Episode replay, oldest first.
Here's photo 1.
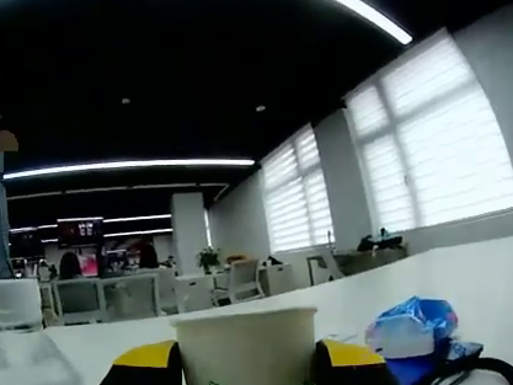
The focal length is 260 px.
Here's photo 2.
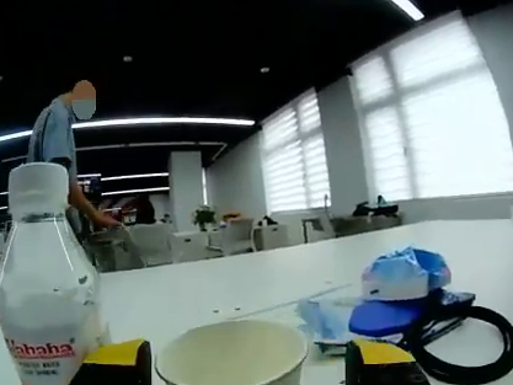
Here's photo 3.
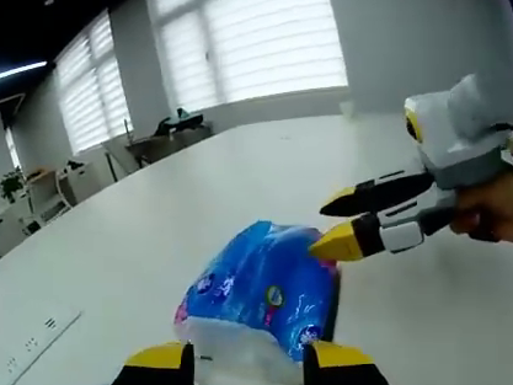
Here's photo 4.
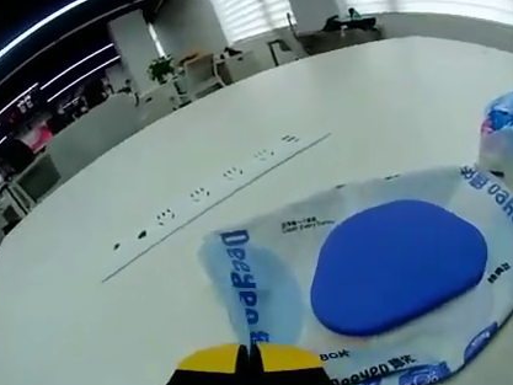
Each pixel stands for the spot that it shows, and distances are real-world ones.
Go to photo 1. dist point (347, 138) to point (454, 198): 1.62 m
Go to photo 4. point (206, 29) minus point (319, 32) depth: 2.06 m
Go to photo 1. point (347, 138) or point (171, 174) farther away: point (171, 174)
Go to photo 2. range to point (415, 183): 2.22 m
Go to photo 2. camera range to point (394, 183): 2.46 m
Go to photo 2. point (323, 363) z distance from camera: 0.20 m
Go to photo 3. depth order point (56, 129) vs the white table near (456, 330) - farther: point (56, 129)
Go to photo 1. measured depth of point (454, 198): 1.83 m
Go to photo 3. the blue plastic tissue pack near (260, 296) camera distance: 0.16 m
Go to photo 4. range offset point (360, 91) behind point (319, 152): 0.14 m
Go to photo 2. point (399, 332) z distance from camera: 0.23 m
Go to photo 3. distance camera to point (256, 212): 0.41 m
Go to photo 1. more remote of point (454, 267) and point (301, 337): point (454, 267)
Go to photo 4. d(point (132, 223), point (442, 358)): 0.31 m
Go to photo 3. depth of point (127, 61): 2.49 m
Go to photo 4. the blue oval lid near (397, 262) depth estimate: 0.12 m
